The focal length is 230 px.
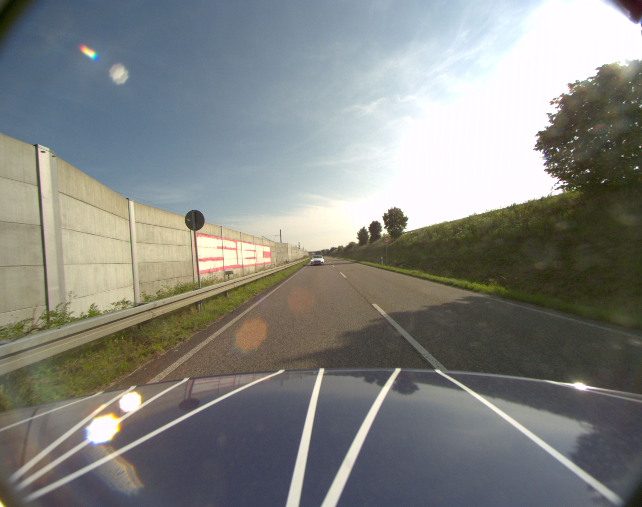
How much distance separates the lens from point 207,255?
17.6 m

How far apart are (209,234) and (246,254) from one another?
8869 mm

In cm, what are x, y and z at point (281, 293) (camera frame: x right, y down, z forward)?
(-178, 165, 982)

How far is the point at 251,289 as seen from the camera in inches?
423

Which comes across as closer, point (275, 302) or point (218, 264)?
point (275, 302)

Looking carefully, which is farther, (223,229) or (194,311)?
(223,229)

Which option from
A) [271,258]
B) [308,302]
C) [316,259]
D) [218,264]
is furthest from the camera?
[271,258]

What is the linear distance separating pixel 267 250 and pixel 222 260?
1779 centimetres

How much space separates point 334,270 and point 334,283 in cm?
997

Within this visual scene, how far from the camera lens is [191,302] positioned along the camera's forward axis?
5.72 meters

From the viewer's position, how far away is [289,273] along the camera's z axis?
18.9 m

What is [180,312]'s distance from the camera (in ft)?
16.9

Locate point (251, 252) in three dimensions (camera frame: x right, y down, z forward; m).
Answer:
(-9.06, -0.44, 28.81)

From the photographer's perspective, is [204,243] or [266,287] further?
[204,243]

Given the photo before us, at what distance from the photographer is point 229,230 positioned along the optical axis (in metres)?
22.3

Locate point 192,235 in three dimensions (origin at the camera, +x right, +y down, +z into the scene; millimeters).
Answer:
(-3683, -592, 6382)

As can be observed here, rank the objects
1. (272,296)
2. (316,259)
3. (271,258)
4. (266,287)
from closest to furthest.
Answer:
(272,296) → (266,287) → (316,259) → (271,258)

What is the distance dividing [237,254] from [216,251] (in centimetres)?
488

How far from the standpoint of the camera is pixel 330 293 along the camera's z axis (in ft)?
30.8

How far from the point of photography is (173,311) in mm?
4983

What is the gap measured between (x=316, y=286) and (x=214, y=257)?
11399mm

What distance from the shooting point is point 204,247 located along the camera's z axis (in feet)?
57.1

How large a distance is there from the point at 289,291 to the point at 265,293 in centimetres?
102
